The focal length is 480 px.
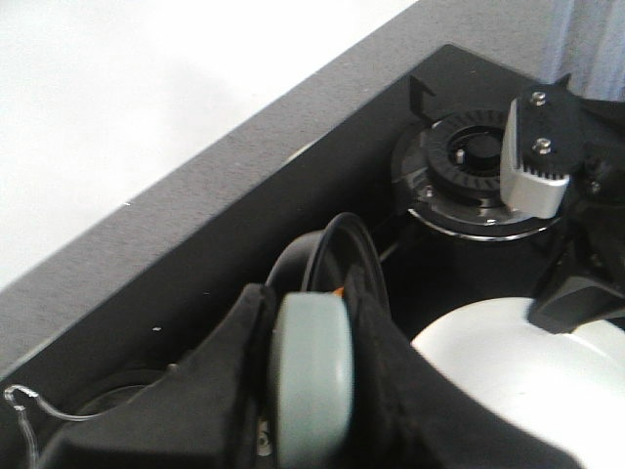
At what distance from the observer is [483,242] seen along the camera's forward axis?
17.45 inches

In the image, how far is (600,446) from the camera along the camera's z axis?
0.285 m

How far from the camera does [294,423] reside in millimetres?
84

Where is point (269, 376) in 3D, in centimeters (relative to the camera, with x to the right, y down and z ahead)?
(-0.9, 3.2, 9.3)

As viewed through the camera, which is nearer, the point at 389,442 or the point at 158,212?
the point at 389,442

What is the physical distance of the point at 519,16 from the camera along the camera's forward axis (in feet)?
2.159

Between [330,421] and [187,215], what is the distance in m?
0.481

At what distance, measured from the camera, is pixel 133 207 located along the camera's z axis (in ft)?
1.848

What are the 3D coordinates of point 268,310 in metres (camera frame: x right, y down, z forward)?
(-0.010, 0.022, 0.111)

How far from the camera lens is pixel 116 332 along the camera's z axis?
0.462m

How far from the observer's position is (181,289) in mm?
479

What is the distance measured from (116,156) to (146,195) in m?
0.065

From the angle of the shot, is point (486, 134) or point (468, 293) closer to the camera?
point (468, 293)

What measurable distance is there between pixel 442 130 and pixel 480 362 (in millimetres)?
263

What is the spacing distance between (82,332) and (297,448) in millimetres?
449

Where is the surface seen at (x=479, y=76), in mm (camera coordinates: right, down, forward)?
(205, -168, 593)

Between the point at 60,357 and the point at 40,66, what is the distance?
10.47 inches

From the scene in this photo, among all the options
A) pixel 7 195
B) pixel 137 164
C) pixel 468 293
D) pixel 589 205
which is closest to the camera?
pixel 589 205

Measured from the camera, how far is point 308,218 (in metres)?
0.506

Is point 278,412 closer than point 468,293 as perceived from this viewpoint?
Yes

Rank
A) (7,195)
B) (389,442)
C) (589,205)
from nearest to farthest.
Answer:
(389,442) < (589,205) < (7,195)

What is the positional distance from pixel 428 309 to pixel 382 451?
0.356 meters

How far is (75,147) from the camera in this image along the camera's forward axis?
0.486m
